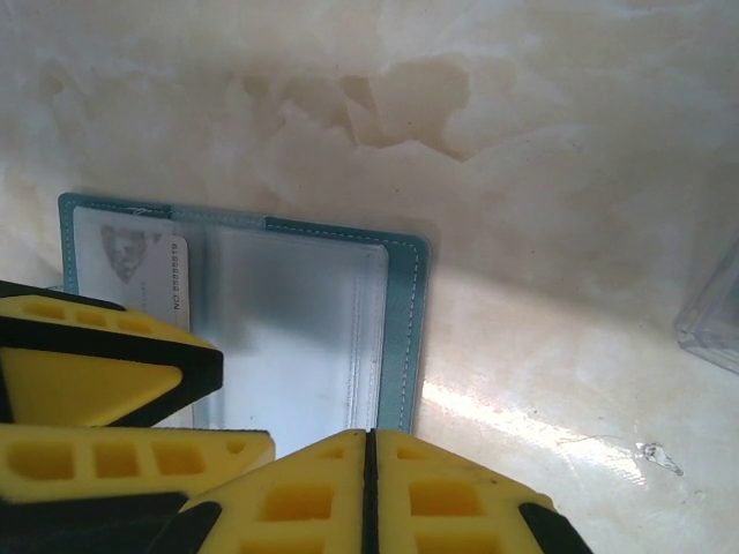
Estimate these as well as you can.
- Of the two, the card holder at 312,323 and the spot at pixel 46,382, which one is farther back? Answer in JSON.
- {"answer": "card holder at 312,323"}
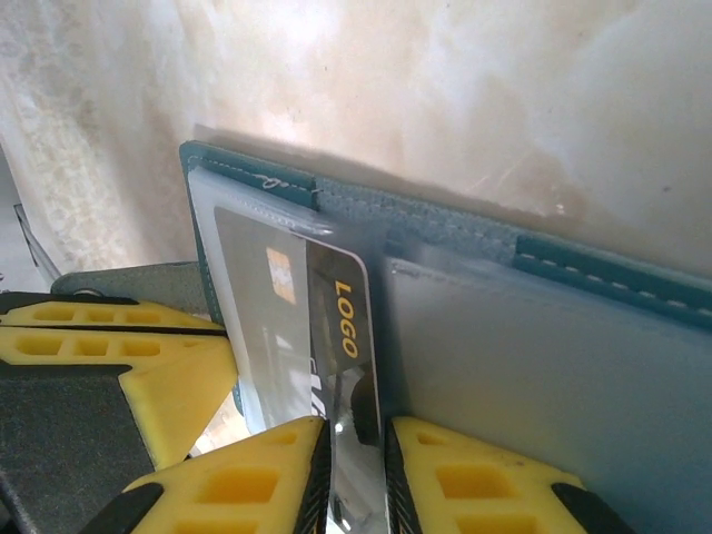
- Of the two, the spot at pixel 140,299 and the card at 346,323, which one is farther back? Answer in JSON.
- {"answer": "spot at pixel 140,299"}
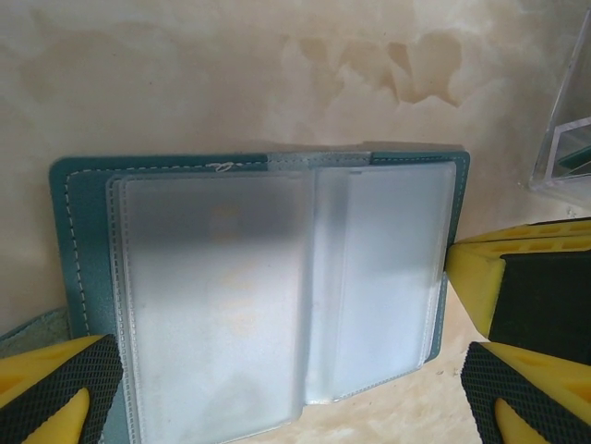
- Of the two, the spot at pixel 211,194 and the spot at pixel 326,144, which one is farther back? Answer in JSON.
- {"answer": "spot at pixel 326,144"}
